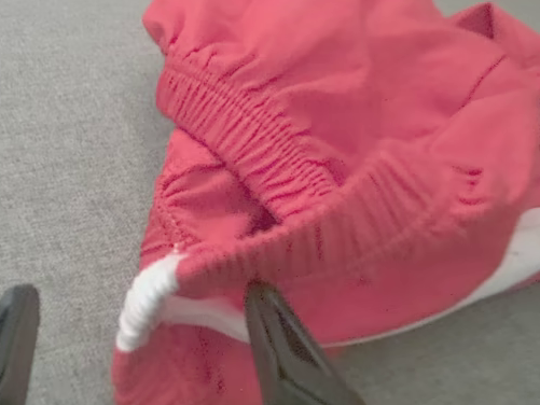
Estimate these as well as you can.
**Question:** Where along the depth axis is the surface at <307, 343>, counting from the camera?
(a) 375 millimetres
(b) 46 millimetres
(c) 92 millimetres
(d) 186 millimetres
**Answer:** c

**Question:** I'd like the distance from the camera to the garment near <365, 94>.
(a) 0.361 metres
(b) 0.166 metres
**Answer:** b

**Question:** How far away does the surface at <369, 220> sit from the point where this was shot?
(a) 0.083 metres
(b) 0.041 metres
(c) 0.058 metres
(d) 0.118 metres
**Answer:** d

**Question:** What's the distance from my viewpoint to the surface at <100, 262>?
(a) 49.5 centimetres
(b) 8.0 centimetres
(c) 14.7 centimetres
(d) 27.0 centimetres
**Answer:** c

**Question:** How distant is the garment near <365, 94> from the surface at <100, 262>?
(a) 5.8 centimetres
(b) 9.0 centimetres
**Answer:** b

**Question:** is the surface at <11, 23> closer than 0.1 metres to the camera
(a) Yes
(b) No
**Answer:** b

